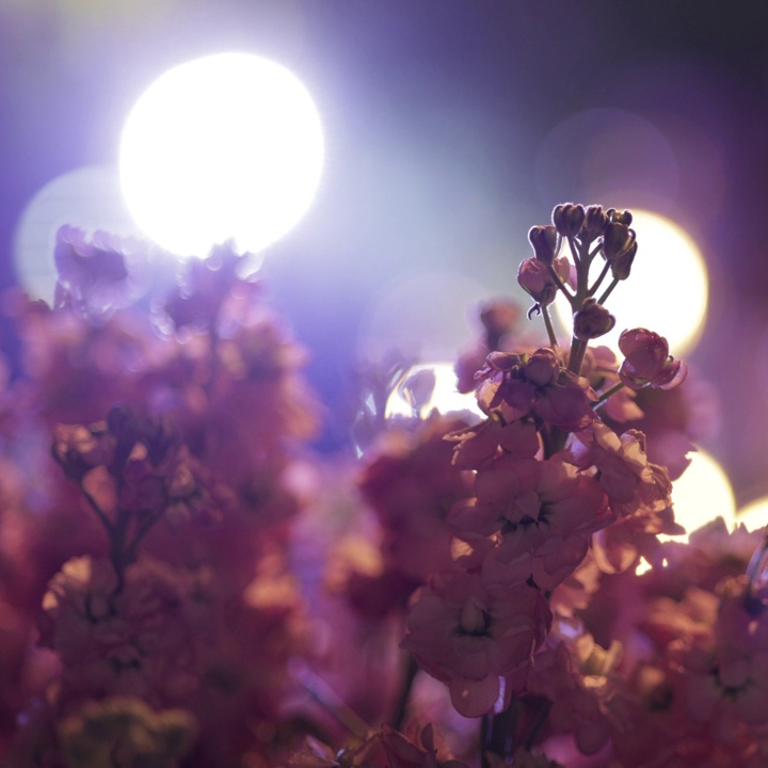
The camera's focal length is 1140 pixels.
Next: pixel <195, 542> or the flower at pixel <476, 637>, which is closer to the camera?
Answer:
the flower at pixel <476, 637>
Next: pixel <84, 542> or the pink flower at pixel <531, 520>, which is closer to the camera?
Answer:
the pink flower at pixel <531, 520>
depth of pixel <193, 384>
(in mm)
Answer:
284mm
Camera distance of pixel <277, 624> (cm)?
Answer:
29.2cm
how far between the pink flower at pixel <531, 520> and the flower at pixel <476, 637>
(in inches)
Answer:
1.0in
